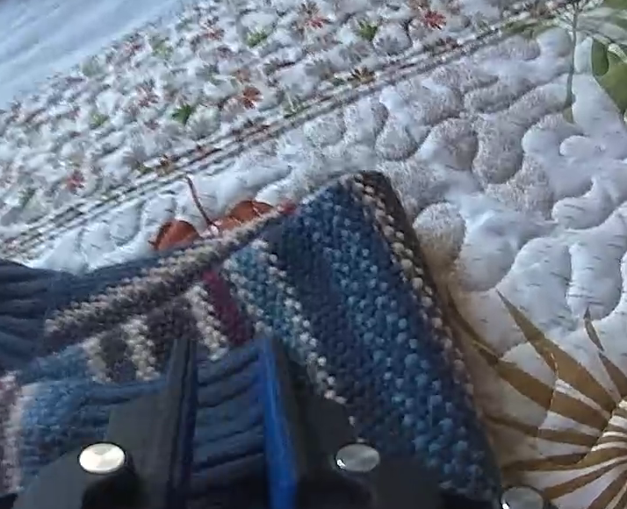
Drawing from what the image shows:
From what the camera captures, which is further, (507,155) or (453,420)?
(507,155)

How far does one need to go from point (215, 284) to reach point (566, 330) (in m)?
0.118

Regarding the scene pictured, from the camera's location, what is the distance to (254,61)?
0.268 meters

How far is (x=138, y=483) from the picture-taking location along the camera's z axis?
77 millimetres

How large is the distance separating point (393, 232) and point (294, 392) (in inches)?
2.93

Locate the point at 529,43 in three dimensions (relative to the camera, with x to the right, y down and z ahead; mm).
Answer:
(105, -96, 226)

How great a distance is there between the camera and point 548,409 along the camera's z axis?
0.480 ft

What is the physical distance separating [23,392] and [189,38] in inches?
8.99

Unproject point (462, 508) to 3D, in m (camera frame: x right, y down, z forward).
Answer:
(0.025, 0.041, 0.078)

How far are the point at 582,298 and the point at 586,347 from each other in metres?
0.017

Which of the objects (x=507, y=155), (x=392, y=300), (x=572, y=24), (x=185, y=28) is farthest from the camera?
(x=185, y=28)

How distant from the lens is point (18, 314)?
0.686ft

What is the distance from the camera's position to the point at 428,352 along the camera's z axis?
137 millimetres

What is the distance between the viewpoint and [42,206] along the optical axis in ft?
0.847

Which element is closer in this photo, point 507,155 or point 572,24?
point 507,155

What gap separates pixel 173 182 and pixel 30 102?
0.176m

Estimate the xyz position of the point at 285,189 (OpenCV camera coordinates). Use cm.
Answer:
(-1.1, -2.7, 21.8)

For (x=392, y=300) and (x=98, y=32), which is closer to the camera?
(x=392, y=300)

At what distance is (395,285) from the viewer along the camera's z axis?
0.495 feet

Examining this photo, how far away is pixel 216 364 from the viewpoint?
0.162 m

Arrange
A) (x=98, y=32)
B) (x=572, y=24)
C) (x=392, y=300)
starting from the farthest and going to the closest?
1. (x=98, y=32)
2. (x=572, y=24)
3. (x=392, y=300)

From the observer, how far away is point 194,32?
0.305 m

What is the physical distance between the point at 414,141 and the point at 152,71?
0.169m
